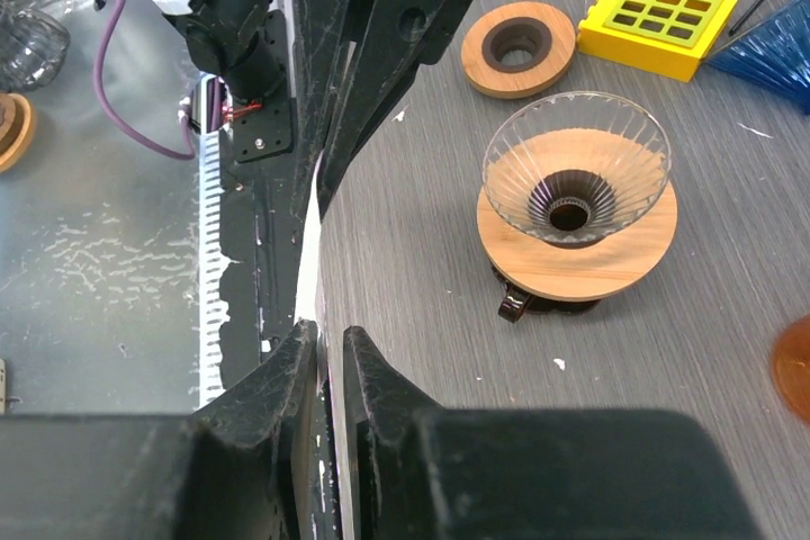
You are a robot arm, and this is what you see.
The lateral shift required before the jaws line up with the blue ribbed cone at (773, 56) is 12.5 inches right.
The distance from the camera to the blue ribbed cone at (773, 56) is 13.7 inches.
